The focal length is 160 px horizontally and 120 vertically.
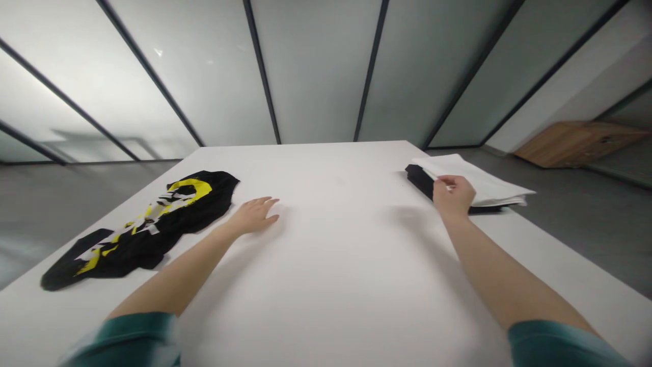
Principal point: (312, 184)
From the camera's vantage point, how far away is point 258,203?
1.327ft

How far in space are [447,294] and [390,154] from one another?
0.65m

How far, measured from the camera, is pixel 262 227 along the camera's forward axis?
36.8 cm

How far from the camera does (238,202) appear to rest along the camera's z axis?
1.696 ft

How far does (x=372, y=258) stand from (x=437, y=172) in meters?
0.43

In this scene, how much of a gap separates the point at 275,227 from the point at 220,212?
19.9 centimetres

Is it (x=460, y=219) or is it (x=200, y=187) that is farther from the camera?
(x=200, y=187)

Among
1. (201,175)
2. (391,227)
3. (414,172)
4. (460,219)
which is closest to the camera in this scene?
(460,219)

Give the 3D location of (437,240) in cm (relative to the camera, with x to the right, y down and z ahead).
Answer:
(30.1, 17.8, 38.1)

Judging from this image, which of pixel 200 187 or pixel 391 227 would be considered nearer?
pixel 391 227

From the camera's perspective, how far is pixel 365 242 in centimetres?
36.8

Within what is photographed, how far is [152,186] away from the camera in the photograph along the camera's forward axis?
23.81 inches

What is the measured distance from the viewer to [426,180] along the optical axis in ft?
1.76

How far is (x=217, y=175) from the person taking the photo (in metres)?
0.64

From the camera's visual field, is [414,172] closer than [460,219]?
No

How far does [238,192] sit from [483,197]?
2.406 ft

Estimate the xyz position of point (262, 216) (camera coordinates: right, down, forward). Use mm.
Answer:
(-117, 102, 376)

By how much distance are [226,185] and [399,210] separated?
1.967 feet

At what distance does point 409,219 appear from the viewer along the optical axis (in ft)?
1.42

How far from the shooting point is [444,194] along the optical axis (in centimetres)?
33.7

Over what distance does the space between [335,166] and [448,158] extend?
0.41 metres

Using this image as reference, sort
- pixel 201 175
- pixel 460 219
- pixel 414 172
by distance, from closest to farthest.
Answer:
pixel 460 219
pixel 414 172
pixel 201 175

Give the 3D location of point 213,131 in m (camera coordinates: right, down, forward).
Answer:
(-1.230, -0.873, 1.974)
